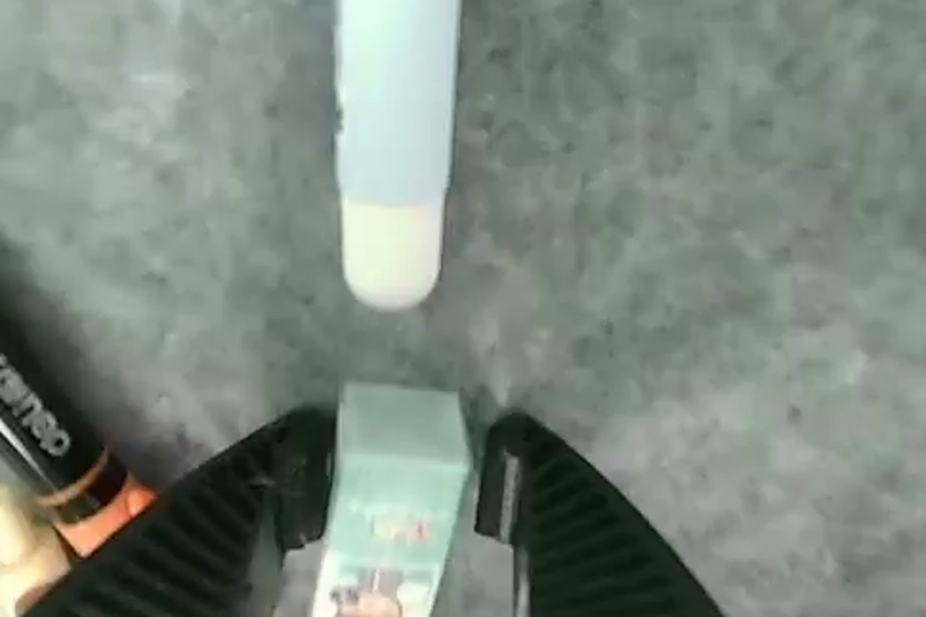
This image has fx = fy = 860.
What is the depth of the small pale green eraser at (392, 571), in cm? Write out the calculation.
True size ≈ 1.6 cm
Opposite edges: (319, 560), (440, 579)
Size in pixels = sqrt((440 - 319)^2 + (579 - 560)^2) = 122 px
Depth = focal length * true size / size in pixels = 860 * 1.6 / 122 = 11.3 cm
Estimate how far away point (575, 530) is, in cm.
10.0
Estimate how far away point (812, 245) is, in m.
0.106
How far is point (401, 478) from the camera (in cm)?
10.5
